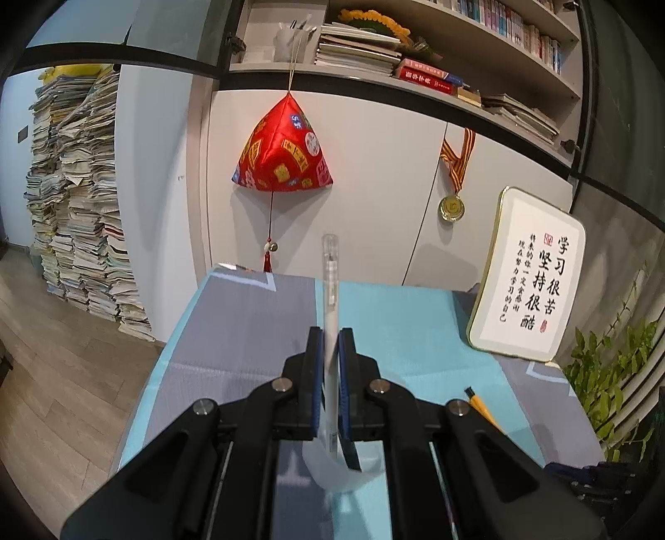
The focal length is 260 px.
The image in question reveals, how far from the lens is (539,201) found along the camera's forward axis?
0.280m

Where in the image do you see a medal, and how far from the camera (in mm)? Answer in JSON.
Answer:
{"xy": [451, 208], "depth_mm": 549}

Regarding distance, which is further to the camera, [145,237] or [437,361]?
[145,237]

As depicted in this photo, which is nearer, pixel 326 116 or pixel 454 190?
pixel 326 116

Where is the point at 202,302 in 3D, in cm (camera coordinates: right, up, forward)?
(-18.1, -4.2, 31.6)

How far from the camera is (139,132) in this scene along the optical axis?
37.4cm

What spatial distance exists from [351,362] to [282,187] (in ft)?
1.352

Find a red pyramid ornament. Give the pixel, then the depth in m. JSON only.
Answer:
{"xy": [283, 154], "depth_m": 0.361}

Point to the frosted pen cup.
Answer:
(345, 465)

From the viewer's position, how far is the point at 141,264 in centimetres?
55.3

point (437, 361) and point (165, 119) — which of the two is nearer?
point (437, 361)

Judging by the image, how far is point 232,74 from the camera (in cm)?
40.6

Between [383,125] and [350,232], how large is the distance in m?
0.261

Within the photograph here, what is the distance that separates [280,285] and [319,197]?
0.838 feet

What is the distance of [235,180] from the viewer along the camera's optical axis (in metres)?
0.485

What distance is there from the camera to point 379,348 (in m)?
0.302

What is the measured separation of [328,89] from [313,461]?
60.2 centimetres

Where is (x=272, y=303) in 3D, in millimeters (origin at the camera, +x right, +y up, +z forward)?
(-85, -44, 343)

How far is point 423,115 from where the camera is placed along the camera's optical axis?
45.2 cm

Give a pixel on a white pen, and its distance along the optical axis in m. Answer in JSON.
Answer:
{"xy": [331, 291], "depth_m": 0.132}

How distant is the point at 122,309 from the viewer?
0.739 metres
